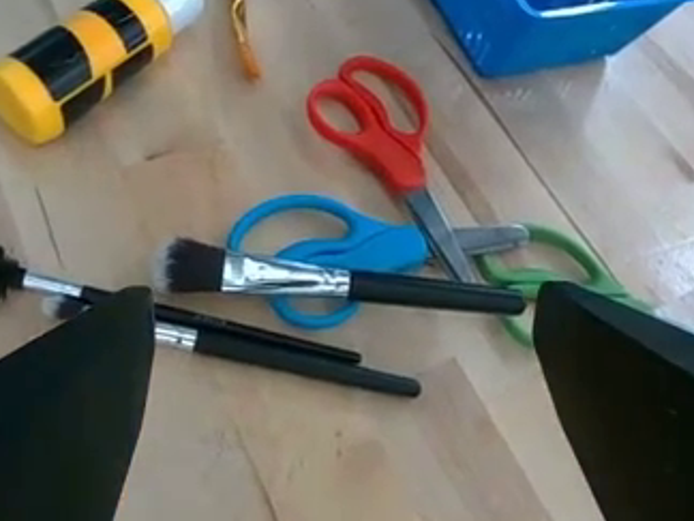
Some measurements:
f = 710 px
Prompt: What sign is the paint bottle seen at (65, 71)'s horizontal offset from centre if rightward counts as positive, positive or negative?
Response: negative

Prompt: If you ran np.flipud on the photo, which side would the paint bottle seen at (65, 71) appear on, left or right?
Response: left

